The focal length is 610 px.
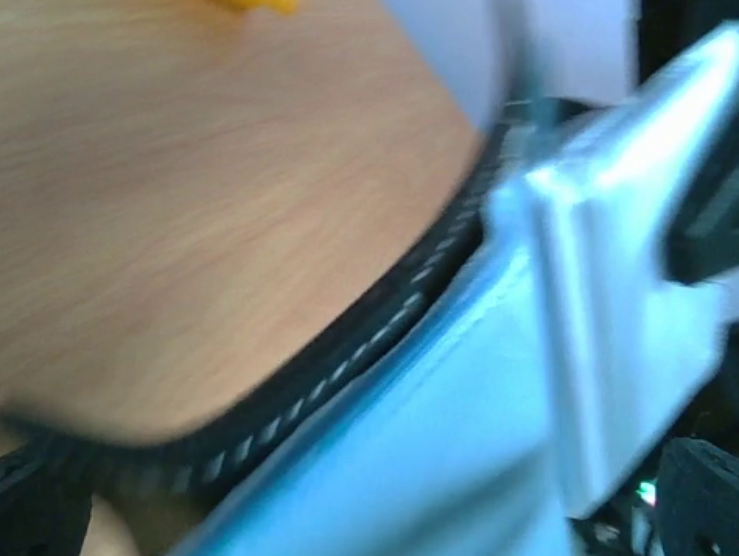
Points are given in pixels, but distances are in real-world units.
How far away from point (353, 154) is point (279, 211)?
0.384ft

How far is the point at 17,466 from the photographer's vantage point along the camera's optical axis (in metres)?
0.081

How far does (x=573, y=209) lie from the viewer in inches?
3.25

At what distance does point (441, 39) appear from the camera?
0.688 metres

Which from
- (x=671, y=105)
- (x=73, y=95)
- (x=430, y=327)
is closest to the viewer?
(x=430, y=327)

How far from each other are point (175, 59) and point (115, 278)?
0.161 meters

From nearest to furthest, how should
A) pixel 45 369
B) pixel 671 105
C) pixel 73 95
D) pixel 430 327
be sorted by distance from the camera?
pixel 430 327 → pixel 671 105 → pixel 45 369 → pixel 73 95

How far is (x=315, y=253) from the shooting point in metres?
0.353

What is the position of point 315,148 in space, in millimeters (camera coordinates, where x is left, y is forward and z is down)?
(37, 410, -88)

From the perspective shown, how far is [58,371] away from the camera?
0.698ft

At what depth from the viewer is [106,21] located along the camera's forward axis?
322 millimetres

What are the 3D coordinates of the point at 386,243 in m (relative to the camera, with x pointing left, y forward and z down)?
(-0.012, 0.415, -0.024)

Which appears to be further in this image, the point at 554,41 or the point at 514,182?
the point at 554,41

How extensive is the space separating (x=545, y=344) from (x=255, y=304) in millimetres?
222

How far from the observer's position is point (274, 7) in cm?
41.8

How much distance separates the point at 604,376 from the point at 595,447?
1.6 centimetres

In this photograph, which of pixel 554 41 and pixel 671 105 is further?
pixel 554 41

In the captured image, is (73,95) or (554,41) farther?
(554,41)

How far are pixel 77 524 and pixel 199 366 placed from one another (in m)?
0.167

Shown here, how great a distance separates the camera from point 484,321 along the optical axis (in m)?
0.080

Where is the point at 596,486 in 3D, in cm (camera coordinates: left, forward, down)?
(-4.4, 11.8, 4.0)

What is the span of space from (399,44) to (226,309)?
1.486ft

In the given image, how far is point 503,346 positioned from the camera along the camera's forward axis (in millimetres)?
84
